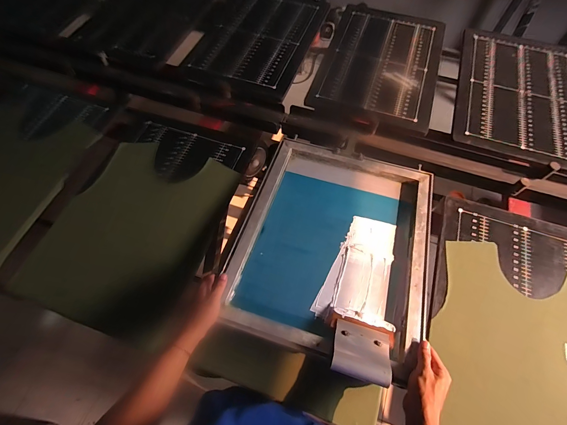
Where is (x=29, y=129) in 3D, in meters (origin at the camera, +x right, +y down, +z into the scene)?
(-0.803, -0.263, 0.905)

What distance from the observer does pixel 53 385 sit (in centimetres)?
129.7

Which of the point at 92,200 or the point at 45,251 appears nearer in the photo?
the point at 45,251

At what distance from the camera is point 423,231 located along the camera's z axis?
0.66 meters

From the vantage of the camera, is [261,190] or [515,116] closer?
[261,190]

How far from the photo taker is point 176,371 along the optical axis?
0.47m

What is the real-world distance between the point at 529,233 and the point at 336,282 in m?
0.51

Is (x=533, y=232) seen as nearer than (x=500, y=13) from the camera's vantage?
Yes

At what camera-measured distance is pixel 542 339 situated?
632 millimetres

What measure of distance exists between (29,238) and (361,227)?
83.4 centimetres

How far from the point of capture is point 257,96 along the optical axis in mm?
950

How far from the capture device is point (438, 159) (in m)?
0.84

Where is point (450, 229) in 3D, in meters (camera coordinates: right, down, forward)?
(0.419, 0.042, 0.721)

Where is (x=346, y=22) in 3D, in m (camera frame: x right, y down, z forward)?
(0.236, -0.716, 1.082)

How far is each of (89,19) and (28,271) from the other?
1.05m

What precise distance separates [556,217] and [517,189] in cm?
112.9

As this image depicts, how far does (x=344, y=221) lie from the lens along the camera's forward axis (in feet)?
2.30

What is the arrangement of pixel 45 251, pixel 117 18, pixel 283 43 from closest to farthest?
pixel 45 251
pixel 283 43
pixel 117 18

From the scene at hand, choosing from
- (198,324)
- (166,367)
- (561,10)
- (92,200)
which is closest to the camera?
(166,367)

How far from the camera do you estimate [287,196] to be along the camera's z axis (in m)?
0.73

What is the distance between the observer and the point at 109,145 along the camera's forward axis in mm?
842

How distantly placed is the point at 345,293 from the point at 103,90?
0.98m

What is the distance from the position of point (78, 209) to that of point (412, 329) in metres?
0.85
